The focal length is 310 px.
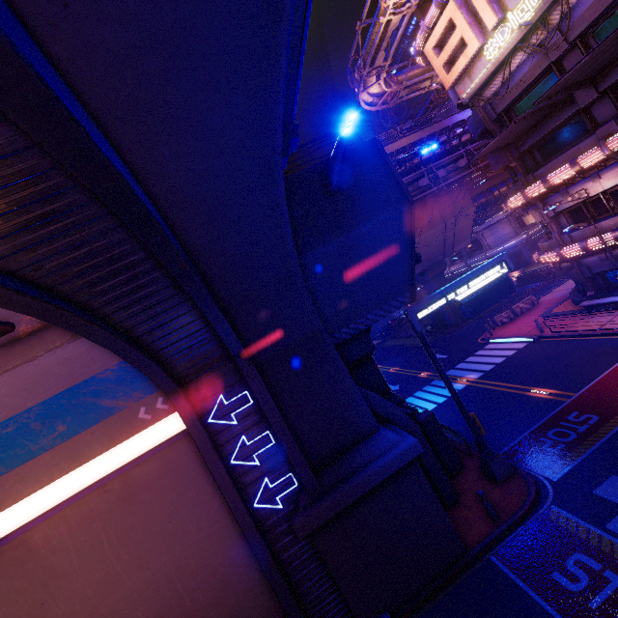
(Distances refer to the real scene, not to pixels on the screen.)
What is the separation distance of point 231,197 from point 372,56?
80.2ft

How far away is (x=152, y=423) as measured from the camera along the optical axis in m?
9.23

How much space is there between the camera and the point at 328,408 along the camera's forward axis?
997cm

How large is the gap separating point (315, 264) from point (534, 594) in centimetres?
1078

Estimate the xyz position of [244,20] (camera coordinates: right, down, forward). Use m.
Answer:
(-0.70, -3.16, 3.38)

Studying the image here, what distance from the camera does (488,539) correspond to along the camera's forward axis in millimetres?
9727

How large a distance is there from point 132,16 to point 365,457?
416 inches

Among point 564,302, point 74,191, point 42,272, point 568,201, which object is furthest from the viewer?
point 564,302

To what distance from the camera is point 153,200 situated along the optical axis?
5.27 meters

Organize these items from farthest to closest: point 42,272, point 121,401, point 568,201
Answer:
point 568,201 > point 121,401 > point 42,272

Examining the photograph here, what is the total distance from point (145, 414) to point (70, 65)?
861 centimetres

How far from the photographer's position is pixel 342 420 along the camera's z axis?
9992 mm

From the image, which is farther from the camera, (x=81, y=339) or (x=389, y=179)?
(x=389, y=179)

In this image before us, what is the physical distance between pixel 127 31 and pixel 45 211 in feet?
7.24

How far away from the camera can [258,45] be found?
3.76 meters

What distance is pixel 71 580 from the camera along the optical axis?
8445mm

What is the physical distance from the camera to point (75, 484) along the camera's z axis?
9141 mm

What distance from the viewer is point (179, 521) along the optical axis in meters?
9.28

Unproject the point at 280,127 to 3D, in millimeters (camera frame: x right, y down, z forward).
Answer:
(-492, -3124, 5332)

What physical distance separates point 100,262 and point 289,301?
531cm

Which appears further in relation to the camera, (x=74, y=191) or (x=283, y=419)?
(x=283, y=419)

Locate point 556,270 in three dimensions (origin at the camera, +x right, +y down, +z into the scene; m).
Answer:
(18.59, -2.86, 23.19)

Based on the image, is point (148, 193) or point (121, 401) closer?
point (148, 193)
